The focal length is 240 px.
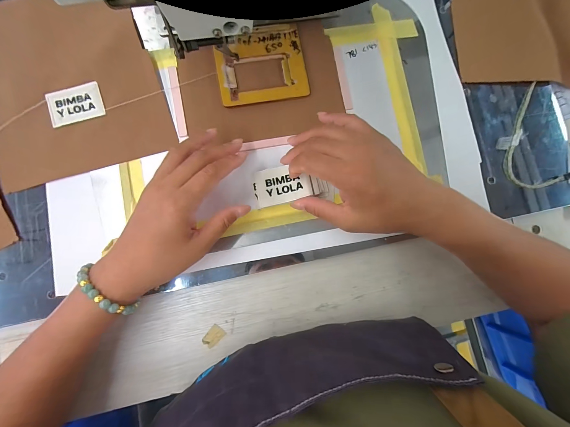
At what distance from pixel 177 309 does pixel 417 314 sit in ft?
0.96

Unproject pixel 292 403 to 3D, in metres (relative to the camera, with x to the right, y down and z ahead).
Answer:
(0.005, 0.121, 0.154)

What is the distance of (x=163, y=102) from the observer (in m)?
0.28

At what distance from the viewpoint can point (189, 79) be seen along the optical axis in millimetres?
289

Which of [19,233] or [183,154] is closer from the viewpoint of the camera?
[183,154]

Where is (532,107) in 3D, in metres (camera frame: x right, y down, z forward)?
(0.328, -0.140, 0.320)

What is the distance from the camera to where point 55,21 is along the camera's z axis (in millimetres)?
295

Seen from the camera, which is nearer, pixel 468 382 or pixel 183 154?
pixel 468 382

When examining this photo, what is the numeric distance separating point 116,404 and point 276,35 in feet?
1.51

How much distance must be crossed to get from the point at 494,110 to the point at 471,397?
332mm

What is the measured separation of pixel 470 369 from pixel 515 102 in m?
0.35

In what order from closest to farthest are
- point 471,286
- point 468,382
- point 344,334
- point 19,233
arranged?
point 468,382, point 344,334, point 19,233, point 471,286

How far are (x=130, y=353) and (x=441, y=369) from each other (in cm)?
30.6

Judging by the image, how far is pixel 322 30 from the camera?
308mm

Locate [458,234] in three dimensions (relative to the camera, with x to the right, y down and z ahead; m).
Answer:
(0.154, 0.019, 0.215)

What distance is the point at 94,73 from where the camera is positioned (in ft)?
0.95

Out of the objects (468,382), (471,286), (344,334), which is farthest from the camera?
(471,286)

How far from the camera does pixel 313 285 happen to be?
302mm

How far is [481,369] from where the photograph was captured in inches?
21.91

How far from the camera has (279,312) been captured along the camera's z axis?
11.51 inches

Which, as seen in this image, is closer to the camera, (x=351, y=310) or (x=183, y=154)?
(x=183, y=154)

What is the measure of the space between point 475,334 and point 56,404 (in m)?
0.74

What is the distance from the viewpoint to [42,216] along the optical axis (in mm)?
261
